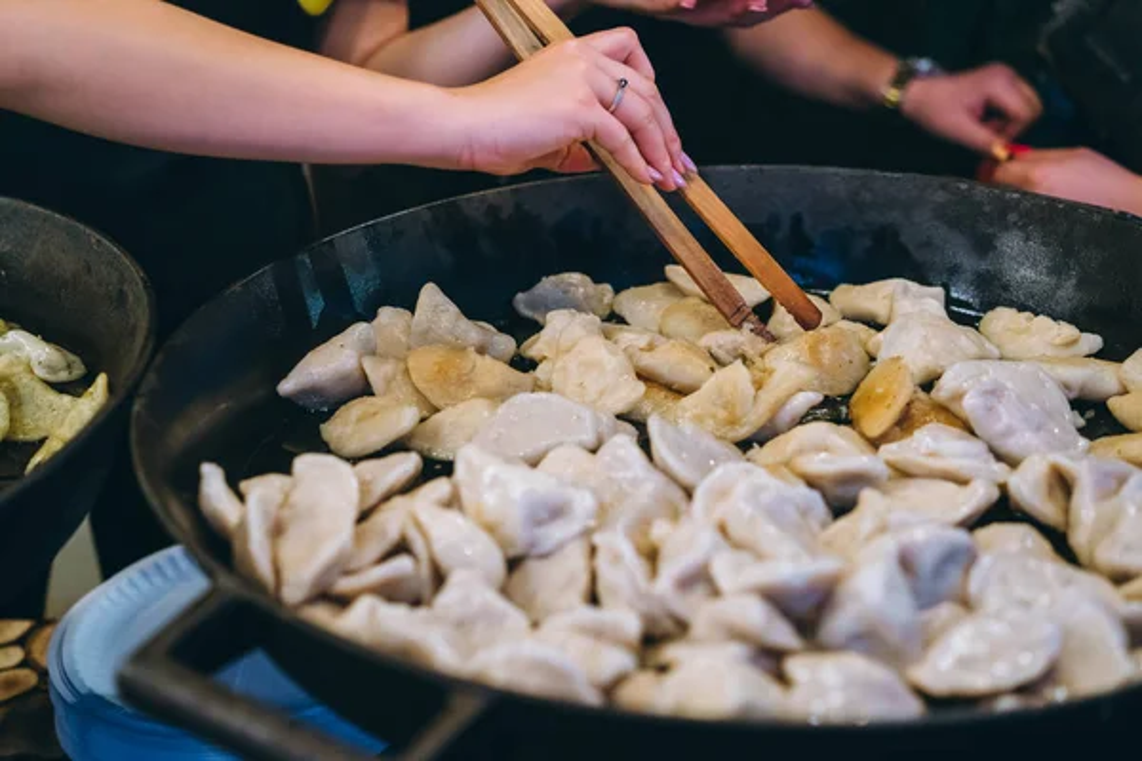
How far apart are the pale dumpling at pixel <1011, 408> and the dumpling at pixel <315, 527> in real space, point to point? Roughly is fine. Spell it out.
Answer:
three hundred sixty-four millimetres
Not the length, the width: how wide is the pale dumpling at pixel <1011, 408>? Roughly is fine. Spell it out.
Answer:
forty-seven millimetres
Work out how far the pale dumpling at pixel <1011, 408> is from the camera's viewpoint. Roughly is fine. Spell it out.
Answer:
nine hundred five millimetres
